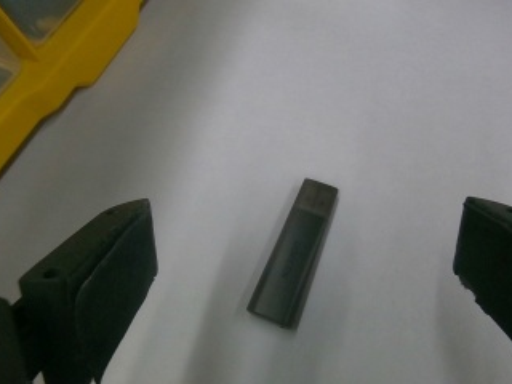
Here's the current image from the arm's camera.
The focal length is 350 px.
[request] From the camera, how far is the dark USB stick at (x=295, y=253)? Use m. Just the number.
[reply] 0.139
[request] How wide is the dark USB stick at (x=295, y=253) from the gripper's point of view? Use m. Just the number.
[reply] 0.019
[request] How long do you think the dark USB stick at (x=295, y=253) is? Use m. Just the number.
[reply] 0.062
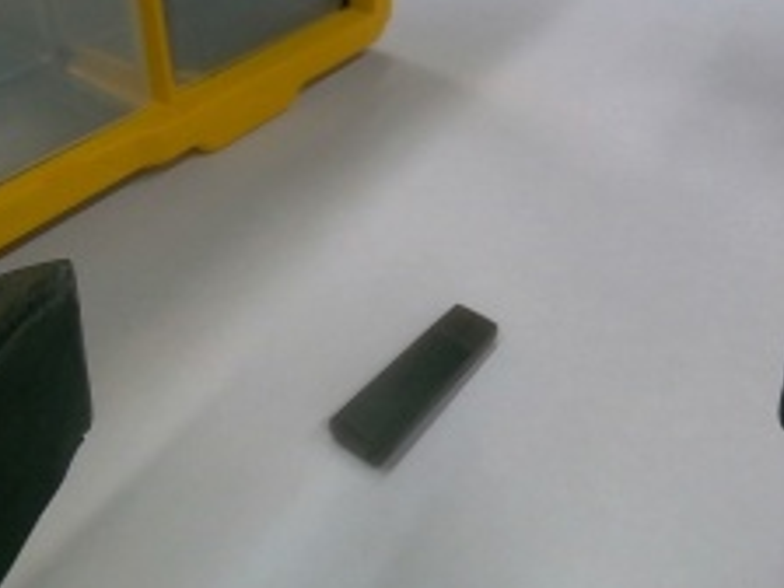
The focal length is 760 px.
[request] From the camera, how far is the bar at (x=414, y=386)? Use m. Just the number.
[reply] 0.214
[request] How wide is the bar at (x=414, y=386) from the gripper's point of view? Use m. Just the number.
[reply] 0.019
